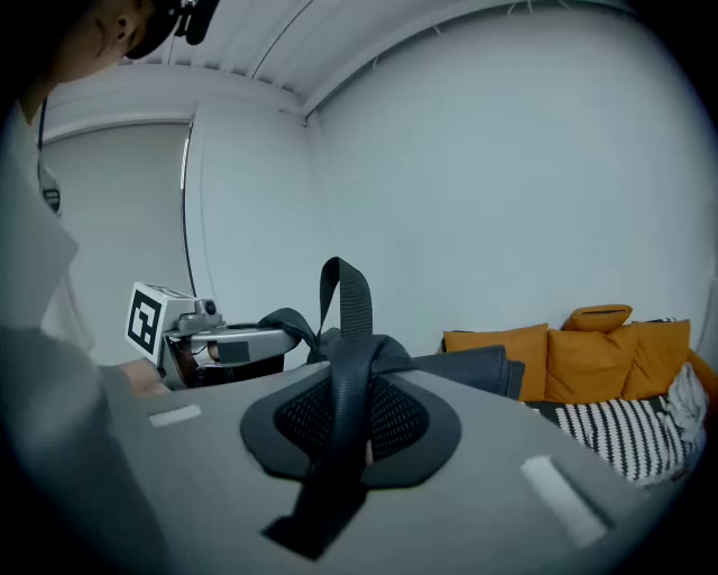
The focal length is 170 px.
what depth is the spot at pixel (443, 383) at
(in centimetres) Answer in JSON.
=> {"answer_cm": 7.1}
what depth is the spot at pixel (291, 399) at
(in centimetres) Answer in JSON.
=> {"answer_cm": 6.5}
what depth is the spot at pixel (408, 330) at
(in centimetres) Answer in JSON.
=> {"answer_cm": 118.2}
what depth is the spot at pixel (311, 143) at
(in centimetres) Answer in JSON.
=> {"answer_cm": 130.0}
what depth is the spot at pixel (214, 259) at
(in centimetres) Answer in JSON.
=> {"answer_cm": 78.6}
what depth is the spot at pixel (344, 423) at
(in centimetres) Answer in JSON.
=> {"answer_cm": 8.5}
